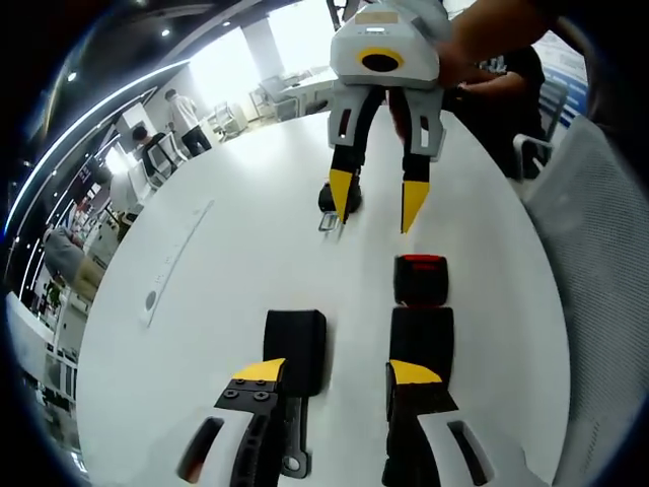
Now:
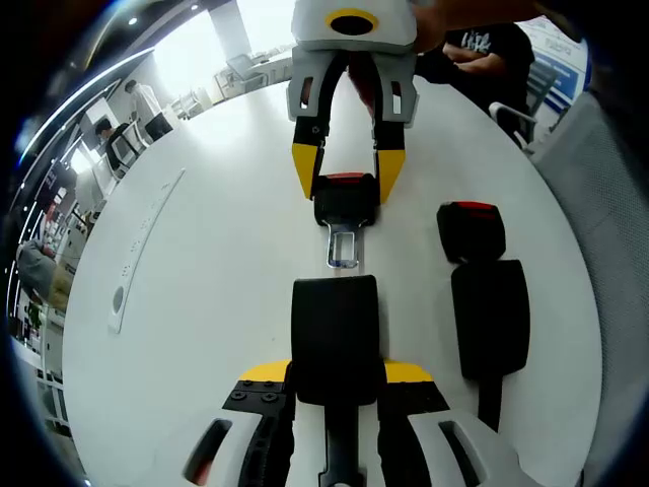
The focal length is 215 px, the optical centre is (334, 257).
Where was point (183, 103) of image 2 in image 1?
[218, 118]
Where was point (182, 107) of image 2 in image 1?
[217, 121]
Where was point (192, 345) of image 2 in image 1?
[204, 340]
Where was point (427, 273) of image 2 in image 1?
[374, 309]
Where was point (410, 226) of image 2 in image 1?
[370, 270]
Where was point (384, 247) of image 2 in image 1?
[346, 285]
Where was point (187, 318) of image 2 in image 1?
[203, 320]
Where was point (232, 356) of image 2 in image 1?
[230, 350]
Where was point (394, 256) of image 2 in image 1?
[352, 293]
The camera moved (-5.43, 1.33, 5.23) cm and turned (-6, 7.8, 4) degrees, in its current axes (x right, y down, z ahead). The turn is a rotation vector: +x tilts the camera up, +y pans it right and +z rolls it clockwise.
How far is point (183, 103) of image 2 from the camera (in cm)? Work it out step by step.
Same point in image 1: (218, 118)
Lens distortion: too large to triangulate
Estimated depth ≈ 246.0 cm
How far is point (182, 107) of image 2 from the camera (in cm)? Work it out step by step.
Same point in image 1: (217, 121)
Lens distortion: too large to triangulate
Estimated depth ≈ 248.7 cm
